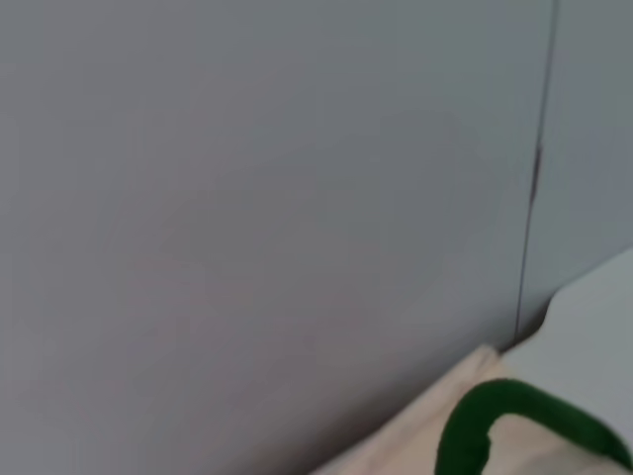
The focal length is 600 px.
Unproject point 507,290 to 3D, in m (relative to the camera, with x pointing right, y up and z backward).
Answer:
(0.156, -0.040, -0.478)

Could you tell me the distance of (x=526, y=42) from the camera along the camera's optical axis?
35.0cm

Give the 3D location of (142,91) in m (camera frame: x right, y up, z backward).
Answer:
(-0.071, 0.063, -0.258)

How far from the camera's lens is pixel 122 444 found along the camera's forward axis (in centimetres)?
36.5

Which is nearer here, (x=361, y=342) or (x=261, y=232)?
(x=261, y=232)

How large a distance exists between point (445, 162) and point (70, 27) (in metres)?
0.225

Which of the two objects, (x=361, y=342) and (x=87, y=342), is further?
(x=361, y=342)

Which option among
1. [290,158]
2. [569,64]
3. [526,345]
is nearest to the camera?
[290,158]

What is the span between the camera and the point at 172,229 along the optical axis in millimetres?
301

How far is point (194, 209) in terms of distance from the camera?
0.300 metres

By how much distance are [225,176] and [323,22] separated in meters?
0.087

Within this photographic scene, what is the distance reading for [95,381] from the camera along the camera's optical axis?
0.329 meters

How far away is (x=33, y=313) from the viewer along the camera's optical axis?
289mm

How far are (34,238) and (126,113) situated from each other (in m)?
0.070

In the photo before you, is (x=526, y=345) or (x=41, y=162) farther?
(x=526, y=345)

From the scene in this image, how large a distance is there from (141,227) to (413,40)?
0.167m

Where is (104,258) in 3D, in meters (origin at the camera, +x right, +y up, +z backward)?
(-0.099, -0.009, -0.291)

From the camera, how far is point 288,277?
356mm

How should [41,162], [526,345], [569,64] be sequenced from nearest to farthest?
[41,162]
[569,64]
[526,345]

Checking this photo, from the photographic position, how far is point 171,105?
0.267 meters

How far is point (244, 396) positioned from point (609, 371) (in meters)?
0.271

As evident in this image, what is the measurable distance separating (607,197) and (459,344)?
0.164 m

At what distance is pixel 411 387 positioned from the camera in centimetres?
48.5
